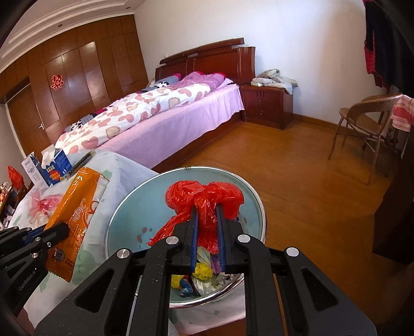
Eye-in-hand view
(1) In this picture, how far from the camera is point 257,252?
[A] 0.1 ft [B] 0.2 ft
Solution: [B] 0.2 ft
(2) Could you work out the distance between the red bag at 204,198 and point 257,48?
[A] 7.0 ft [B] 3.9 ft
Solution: [A] 7.0 ft
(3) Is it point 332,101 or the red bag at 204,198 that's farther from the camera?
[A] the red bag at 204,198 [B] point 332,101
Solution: [B] point 332,101
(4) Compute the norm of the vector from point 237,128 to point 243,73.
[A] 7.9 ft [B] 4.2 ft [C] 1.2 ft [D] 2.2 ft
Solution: [D] 2.2 ft
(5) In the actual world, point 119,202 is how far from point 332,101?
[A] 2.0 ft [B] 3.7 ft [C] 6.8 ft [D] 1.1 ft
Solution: [C] 6.8 ft
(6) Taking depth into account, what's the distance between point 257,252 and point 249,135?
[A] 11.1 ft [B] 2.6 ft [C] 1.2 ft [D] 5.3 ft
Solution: [D] 5.3 ft
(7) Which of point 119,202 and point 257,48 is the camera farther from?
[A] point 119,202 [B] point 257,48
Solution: [B] point 257,48
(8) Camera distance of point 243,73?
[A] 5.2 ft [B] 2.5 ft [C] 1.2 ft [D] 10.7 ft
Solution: [A] 5.2 ft
